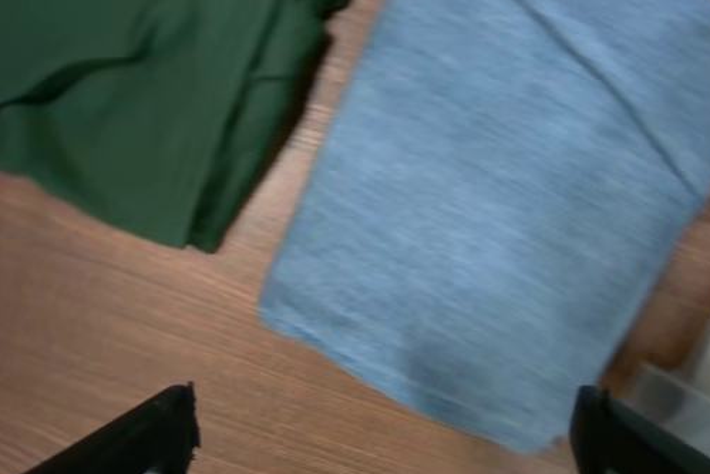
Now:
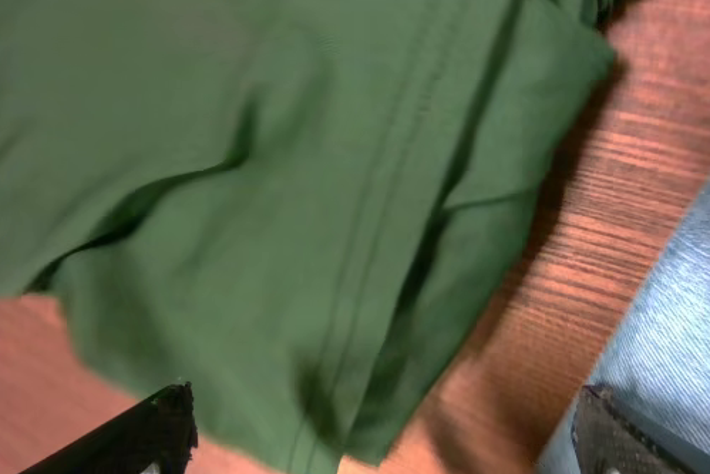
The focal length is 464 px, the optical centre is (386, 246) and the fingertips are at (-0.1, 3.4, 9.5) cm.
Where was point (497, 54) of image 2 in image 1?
[274, 16]
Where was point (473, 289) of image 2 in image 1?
[263, 125]
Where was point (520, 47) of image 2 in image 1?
[283, 15]
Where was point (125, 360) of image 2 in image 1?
[49, 172]
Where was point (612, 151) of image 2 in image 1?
[330, 75]
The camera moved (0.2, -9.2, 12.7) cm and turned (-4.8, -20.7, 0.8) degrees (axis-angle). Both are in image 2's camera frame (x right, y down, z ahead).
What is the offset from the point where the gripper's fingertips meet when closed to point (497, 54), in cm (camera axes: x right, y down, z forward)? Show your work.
Same point in image 1: (274, 16)
Lens distortion: small
Corrected for the turn = (274, 16) rotated by (4.8, 20.7, -0.8) degrees = (439, -29)
Disparity in y = -29 - 54 = -83 px
Pixels from centre = -29 - 246 = -275 px
Depth = (focal length * move down - pixels from centre * move ahead) / disparity = (464 * (-9.2) - (-275) * 12.7) / (-83) = (-4268.8 - (-3492.5)) / (-83) = -776.3 / (-83) = 9.4 cm
Right of the camera = (x - centre x) * depth / focal length = (497 - 386) * 9.4 / 464 = 2.2 cm
Down from the camera = (y - centre y) * depth / focal length = (54 - 246) * 9.4 / 464 = -3.9 cm
Offset = (right, down, depth) - fingertips = (2.2, -3.9, 9.4) - (-0.1, 3.4, 9.5) = (2.3, -7.3, -0.1) cm
Between the fingers? no
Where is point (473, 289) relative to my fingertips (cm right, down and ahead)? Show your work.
Same point in image 1: (263, 125)
Lens distortion: small
Corrected for the turn = (263, 125) rotated by (4.8, 20.7, -0.8) degrees = (431, 87)
Disparity in y = 87 - 289 = -202 px
Pixels from centre = 87 - 246 = -159 px
Depth = (focal length * move down - pixels from centre * move ahead) / disparity = (464 * (-9.2) - (-159) * 12.7) / (-202) = (-4268.8 - (-2019.3)) / (-202) = -2249.5 / (-202) = 11.1 cm
Right of the camera = (x - centre x) * depth / focal length = (473 - 386) * 11.1 / 464 = 2.1 cm
Down from the camera = (y - centre y) * depth / focal length = (289 - 246) * 11.1 / 464 = 1.0 cm
Offset = (right, down, depth) - fingertips = (2.1, 1.0, 11.1) - (-0.1, 3.4, 9.5) = (2.2, -2.4, 1.6) cm
Between the fingers? no
